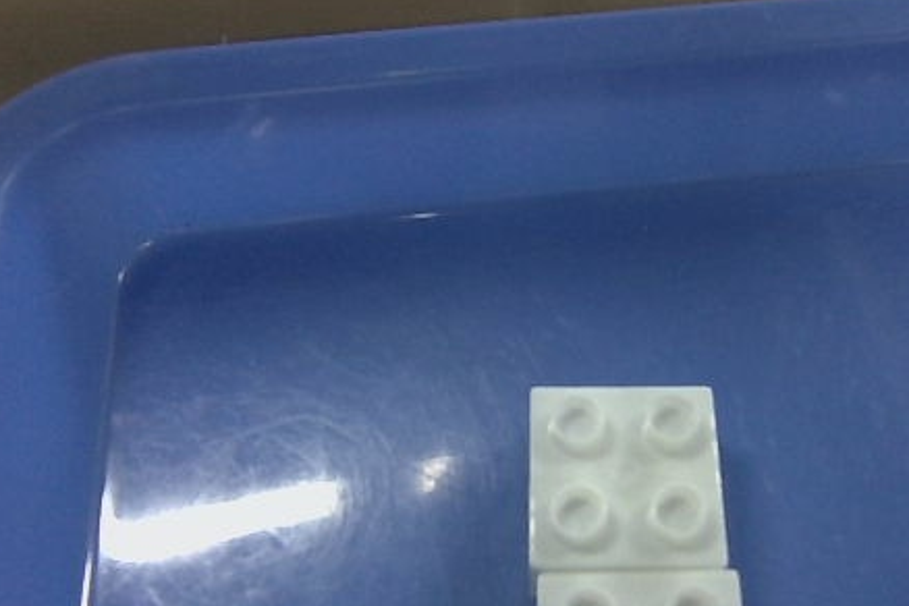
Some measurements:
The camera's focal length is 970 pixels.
Query: If an object at the centre and the large shallow blue plastic tray at x=243, y=299 were listed from right to left, would the large shallow blue plastic tray at x=243, y=299 be listed before or after the centre object?
Result: after
Query: Sweeping your eyes across from the left edge, would the large shallow blue plastic tray at x=243, y=299 be seen before or after the midpoint?
Result: before
